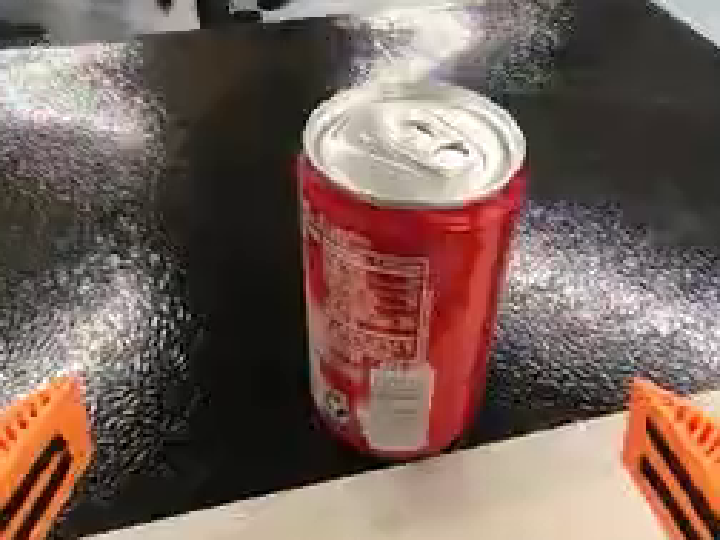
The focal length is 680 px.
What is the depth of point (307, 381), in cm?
24.1
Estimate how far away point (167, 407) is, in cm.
23.1
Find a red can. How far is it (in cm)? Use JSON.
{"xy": [412, 167], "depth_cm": 16.1}
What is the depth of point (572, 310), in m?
0.265
